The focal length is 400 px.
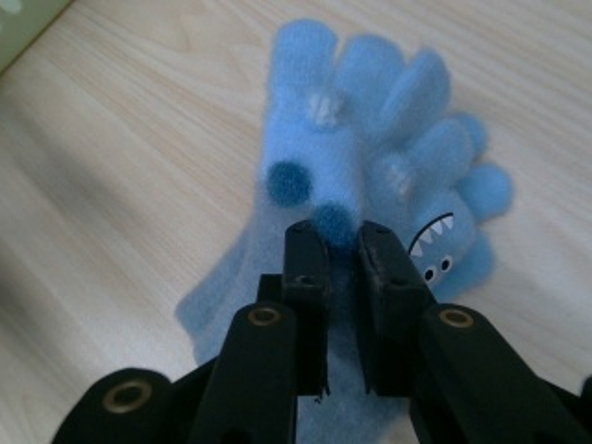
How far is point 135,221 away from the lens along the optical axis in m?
0.185

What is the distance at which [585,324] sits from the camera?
0.139 m

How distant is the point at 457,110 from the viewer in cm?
16.6

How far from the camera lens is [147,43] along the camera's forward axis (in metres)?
0.209

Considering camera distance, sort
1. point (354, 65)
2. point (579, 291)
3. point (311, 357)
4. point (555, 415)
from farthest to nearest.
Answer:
point (579, 291) > point (354, 65) > point (311, 357) > point (555, 415)

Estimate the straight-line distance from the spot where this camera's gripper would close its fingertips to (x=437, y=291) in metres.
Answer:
0.050

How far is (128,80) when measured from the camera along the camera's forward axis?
0.205 metres

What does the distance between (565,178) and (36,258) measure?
23.2 centimetres

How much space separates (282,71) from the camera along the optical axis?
0.101 metres

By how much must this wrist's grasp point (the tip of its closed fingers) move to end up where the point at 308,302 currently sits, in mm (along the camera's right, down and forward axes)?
(-6, 8, -38)

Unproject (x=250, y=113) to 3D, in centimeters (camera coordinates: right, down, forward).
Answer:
(-2.1, -5.0, 18.5)

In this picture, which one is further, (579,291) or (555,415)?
(579,291)

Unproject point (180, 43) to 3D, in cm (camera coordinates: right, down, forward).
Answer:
(-5.9, -9.1, 20.4)

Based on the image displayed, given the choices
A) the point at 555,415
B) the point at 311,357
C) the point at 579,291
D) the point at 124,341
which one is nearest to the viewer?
the point at 555,415

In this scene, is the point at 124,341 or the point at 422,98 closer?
the point at 422,98

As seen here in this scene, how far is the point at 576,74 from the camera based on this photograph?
0.522 feet

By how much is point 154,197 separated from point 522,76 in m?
0.167

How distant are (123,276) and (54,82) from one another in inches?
4.68

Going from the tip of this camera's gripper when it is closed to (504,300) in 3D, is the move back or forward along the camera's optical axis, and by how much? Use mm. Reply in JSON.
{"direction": "forward", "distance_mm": 33}

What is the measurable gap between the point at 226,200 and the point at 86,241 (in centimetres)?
7.1

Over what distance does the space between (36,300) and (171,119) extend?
4.16 inches

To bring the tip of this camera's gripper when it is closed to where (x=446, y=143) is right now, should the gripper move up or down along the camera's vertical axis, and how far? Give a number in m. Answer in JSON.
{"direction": "up", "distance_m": 0.030}

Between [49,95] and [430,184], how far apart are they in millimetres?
206

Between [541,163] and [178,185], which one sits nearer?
[541,163]

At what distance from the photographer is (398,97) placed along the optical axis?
105 millimetres

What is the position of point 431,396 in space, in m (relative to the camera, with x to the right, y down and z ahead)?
(0.022, 0.028, 0.063)

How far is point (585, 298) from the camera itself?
0.140 meters
